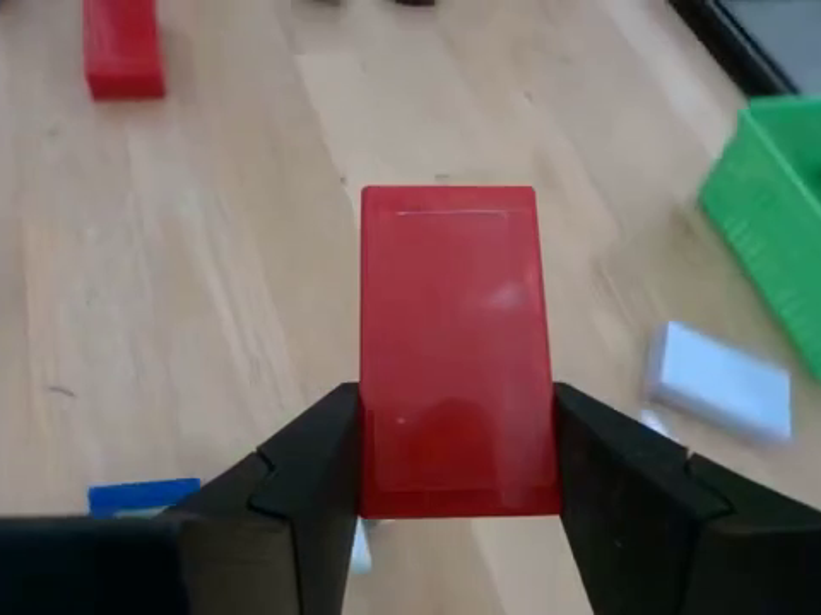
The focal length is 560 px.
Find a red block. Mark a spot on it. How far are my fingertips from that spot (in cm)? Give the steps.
Where the fingertips would meet: at (453, 404), depth ≈ 10.9 cm
Red block: at (457, 438), depth ≈ 9.6 cm
Forward = object depth - fingertip depth = 9.6 - 10.9 = -1.3 cm
Right of the fingertips ≈ 0.0 cm
Down from the fingertips ≈ 0.4 cm
Total distance = √(forward² + right² + down²) = √((-1.3)² + 0.0² + 0.4²) = 1.4 cm
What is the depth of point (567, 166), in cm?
31.5
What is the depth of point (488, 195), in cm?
10.9
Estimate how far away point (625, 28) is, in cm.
39.3
